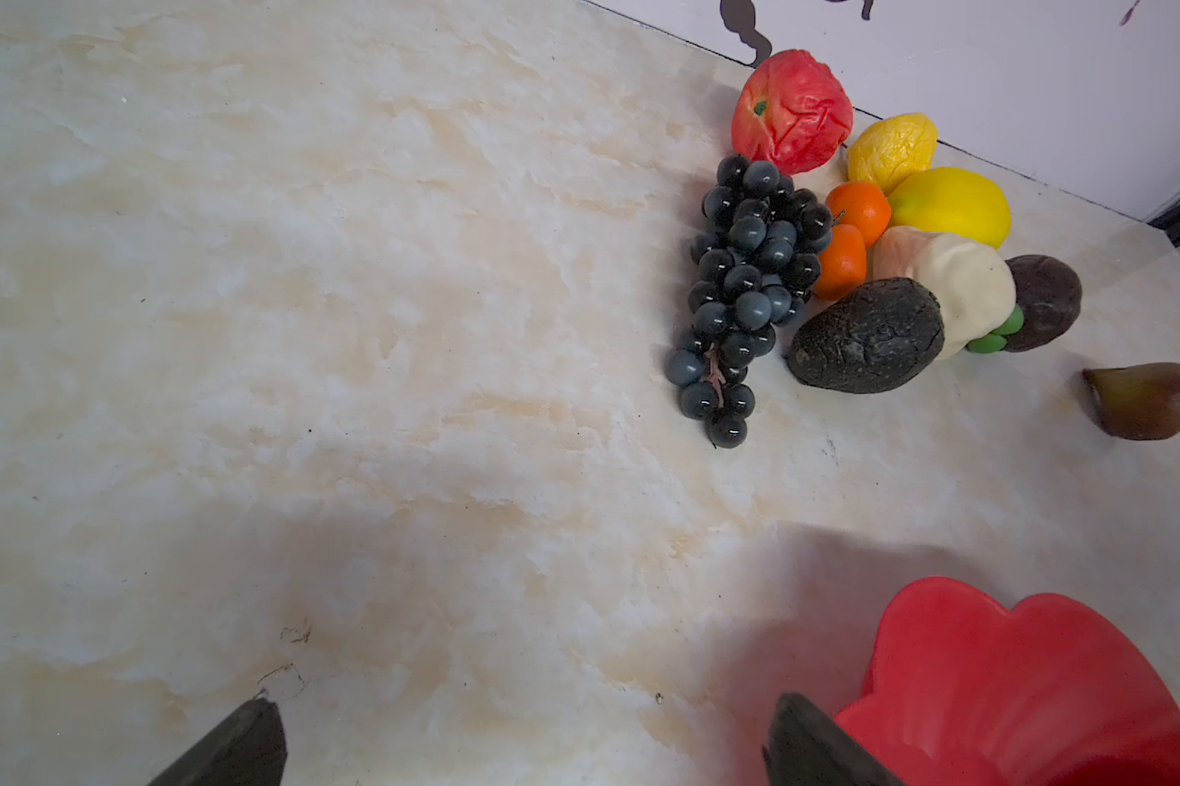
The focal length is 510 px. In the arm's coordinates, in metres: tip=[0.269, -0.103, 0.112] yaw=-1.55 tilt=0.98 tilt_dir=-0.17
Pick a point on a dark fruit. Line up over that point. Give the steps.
Dark fruit: at (728, 425)
Where the gripper would land: (440, 729)
Gap right in the picture ≈ 0.133 m
Gap up in the picture ≈ 0.126 m
Picture right, in the arm's axes = (cos(yaw), sin(yaw)) = (cos(-1.55), sin(-1.55)) = (0.021, -1.000)
Picture up, in the arm's axes = (-sin(yaw), cos(yaw)) = (1.000, 0.021)
Move = gap right · picture right + gap up · picture up = 0.133 · (0.021, -1.000) + 0.126 · (1.000, 0.021) = (0.129, -0.130) m
Target = tip + move = (0.269, -0.103) + (0.129, -0.130) = (0.398, -0.233) m
Distance to move = √(0.129² + (-0.130)²) = 0.183 m
Lined up before the move (within 0.02 m)? 0.183 ≥ 0.02, so no
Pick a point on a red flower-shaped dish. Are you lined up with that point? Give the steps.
Red flower-shaped dish: at (1013, 711)
Where the gripper would land: (440, 729)
Gap right in the picture ≈ 0.257 m
Gap up in the picture ≈ 0.006 m
Picture right, in the arm's axes = (cos(yaw), sin(yaw)) = (cos(-1.55), sin(-1.55)) = (0.021, -1.000)
Picture up, in the arm's axes = (-sin(yaw), cos(yaw)) = (1.000, 0.021)
Move = gap right · picture right + gap up · picture up = 0.257 · (0.021, -1.000) + 0.006 · (1.000, 0.021) = (0.011, -0.257) m
Target = tip + move = (0.269, -0.103) + (0.011, -0.257) = (0.280, -0.360) m
Distance to move = √(0.011² + (-0.257)²) = 0.257 m
Lined up (within 0.02 m)? 0.257 ≥ 0.02, so no
